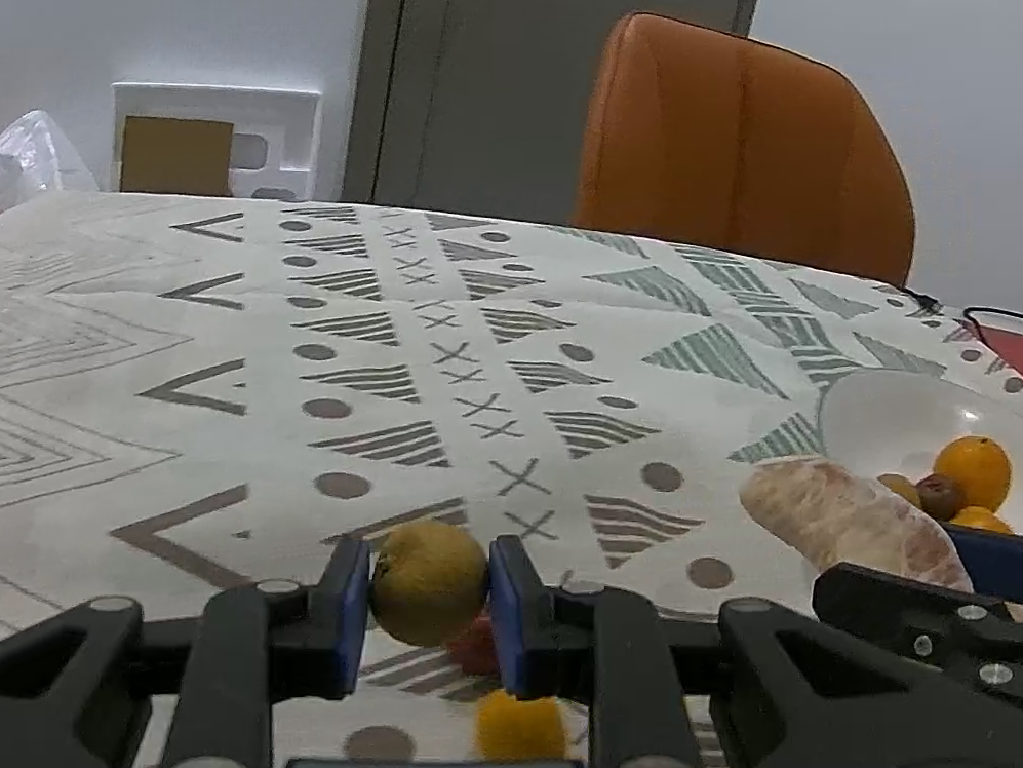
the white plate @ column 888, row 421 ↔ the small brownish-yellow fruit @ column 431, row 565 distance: 285 mm
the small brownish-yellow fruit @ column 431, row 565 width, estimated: 20 mm
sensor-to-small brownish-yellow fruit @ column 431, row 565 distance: 130 mm
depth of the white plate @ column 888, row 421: 316 mm
